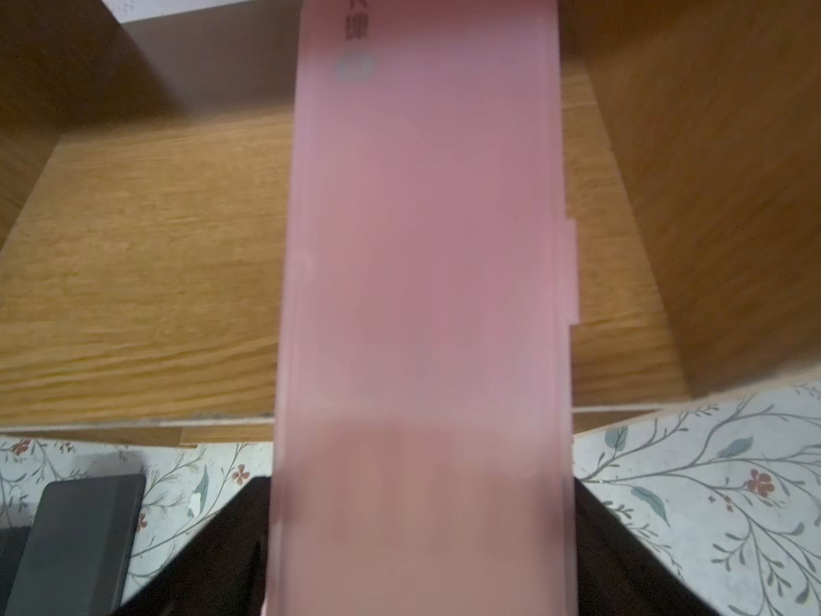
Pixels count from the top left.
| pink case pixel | column 419, row 266 |
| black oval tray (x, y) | Not in frame |
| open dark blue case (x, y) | Not visible |
